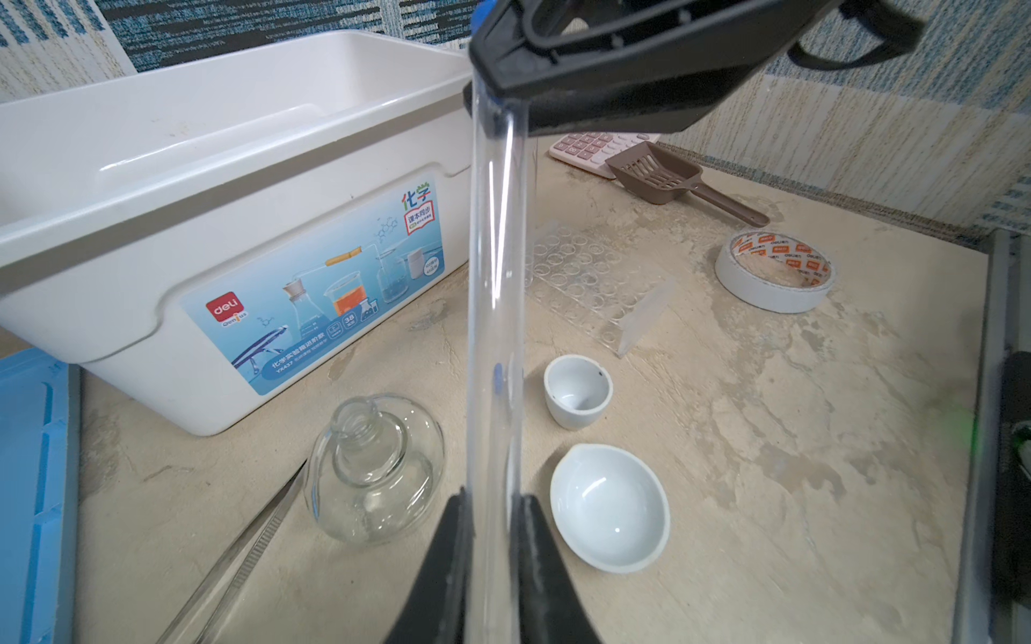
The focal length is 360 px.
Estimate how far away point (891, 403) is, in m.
0.263
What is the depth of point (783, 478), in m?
0.232
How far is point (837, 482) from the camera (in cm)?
22.9
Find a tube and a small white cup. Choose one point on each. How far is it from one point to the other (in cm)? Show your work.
Tube: pixel (499, 117), depth: about 10.2 cm
Small white cup: pixel (578, 383), depth: about 26.2 cm
Offset in the image plane: about 11.6 cm
Depth offset = 26.2 - 10.2 = 16.0 cm
Total distance = sqrt(offset in the image plane^2 + depth offset^2) = sqrt(11.6^2 + 16.0^2) = 19.8 cm
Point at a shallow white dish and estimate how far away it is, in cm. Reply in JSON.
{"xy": [610, 506], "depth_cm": 21.5}
